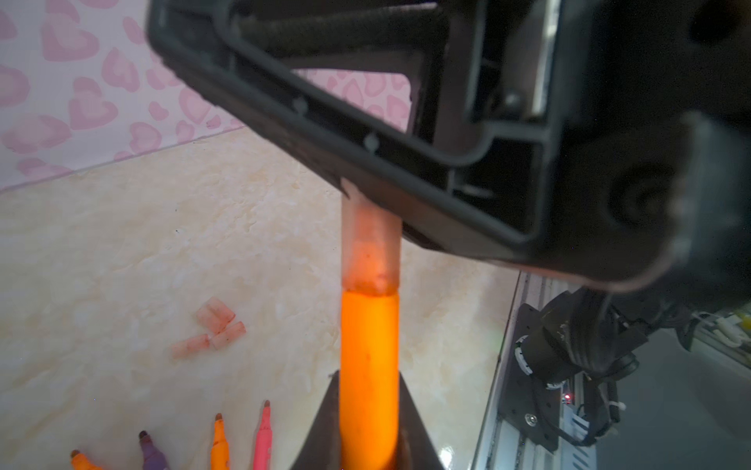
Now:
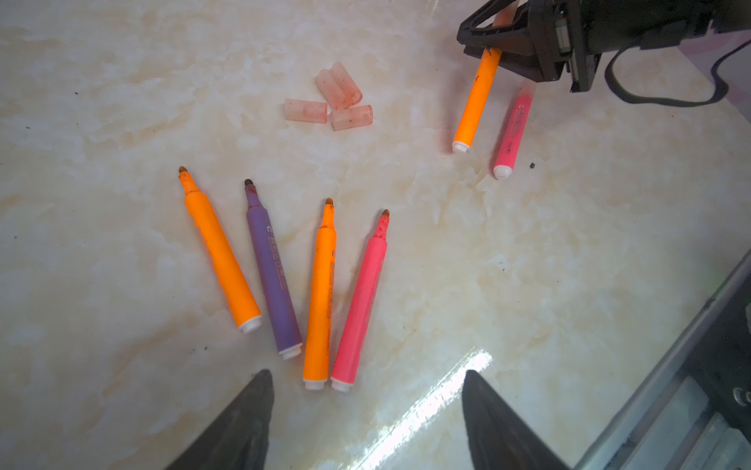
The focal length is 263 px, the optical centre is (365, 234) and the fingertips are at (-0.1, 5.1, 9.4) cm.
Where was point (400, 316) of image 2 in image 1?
out of view
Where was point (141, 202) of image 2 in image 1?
out of view
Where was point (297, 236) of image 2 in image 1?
[193, 460]
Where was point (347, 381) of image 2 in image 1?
out of view
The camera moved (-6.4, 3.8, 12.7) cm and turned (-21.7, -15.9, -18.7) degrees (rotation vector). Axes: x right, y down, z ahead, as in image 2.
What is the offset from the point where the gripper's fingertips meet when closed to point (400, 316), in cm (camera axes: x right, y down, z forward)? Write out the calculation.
In image 1: out of view, so can't triangulate
Depth ≈ 19.4 cm
Right of the camera ≈ 2.5 cm
Down from the camera ≈ 5.6 cm
From the fingertips = (right, down, depth) - fingertips = (2.5, 5.6, 19.4) - (-0.1, 5.1, 9.4) = (2.6, 0.5, 10.0) cm
Would closing now pinch that exact spot? no
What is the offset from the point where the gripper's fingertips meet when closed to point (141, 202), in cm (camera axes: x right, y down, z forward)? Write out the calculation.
In image 1: out of view, so can't triangulate
Depth ≈ 18.8 cm
Right of the camera = (x - centre x) * depth / focal length = (141 - 365) * 18.8 / 263 = -16.0 cm
Down from the camera = (y - centre y) * depth / focal length = (202 - 234) * 18.8 / 263 = -2.3 cm
From the fingertips = (right, down, depth) - fingertips = (-16.0, -2.3, 18.8) - (-0.1, 5.1, 9.4) = (-15.9, -7.4, 9.4) cm
Would closing now pinch that exact spot? no
